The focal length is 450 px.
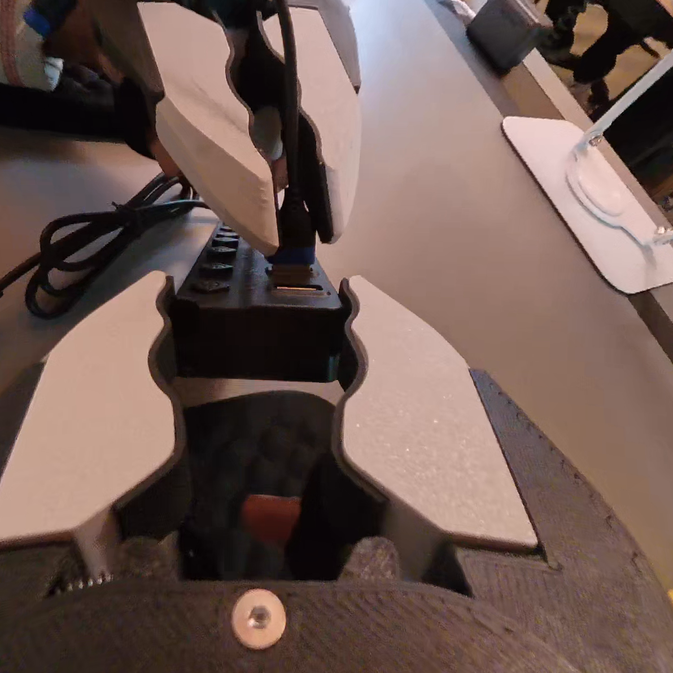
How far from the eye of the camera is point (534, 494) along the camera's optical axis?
76 mm

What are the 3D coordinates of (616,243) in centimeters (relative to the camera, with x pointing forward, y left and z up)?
(52.0, -27.3, 10.2)

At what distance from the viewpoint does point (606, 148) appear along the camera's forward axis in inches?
24.91

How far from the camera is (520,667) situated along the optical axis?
0.175ft

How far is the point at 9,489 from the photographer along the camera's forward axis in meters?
0.061

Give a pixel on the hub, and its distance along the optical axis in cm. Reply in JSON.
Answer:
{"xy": [252, 321], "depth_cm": 11.2}

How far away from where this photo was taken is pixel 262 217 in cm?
12.7

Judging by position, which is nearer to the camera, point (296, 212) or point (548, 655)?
point (548, 655)

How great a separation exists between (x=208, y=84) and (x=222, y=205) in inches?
1.55

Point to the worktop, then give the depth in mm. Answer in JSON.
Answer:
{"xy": [449, 234], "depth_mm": 391}

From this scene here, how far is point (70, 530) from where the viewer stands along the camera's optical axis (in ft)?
0.192

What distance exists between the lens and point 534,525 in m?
0.072

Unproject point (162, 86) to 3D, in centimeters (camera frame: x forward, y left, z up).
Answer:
(12.2, 5.3, 7.5)

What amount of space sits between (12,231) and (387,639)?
0.805 ft

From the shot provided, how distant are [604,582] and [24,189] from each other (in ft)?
0.902

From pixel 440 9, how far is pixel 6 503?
27.99 inches

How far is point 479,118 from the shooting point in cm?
50.7

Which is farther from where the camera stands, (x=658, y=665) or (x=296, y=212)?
(x=296, y=212)
